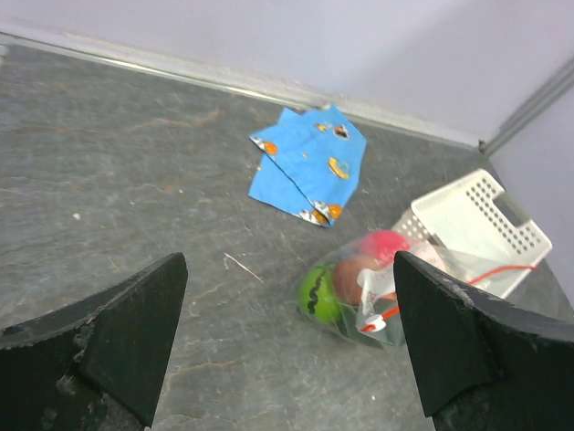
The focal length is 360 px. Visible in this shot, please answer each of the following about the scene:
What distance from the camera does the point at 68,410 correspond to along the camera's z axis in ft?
0.24

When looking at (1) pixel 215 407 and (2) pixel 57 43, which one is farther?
(2) pixel 57 43

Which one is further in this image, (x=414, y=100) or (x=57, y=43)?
(x=414, y=100)

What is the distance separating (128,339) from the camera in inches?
3.81

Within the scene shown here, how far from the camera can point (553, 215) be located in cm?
83.7

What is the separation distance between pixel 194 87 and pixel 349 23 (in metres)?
0.32

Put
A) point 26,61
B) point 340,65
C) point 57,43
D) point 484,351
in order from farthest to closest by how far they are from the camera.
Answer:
1. point 340,65
2. point 57,43
3. point 26,61
4. point 484,351

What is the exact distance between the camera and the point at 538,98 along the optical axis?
88.3 centimetres

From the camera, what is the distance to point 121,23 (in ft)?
2.07

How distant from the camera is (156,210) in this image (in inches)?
20.32

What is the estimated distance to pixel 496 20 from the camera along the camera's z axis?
711 mm

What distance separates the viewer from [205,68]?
717 mm

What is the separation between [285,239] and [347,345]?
0.18 m

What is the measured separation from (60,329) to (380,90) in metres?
0.86

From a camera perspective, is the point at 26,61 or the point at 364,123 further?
the point at 364,123

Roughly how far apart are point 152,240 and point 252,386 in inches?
9.09

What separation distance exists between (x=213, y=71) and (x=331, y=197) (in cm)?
35.6

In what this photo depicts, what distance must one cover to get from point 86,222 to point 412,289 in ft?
1.52

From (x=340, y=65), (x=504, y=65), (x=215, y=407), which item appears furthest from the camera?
(x=504, y=65)

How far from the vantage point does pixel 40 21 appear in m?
0.61

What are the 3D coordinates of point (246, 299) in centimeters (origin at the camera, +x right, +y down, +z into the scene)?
(-5.5, 11.6, 49.1)

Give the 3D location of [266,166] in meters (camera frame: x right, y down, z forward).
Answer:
(-0.037, -0.087, 0.640)

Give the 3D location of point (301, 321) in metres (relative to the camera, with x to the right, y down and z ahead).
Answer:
(0.021, 0.150, 0.502)
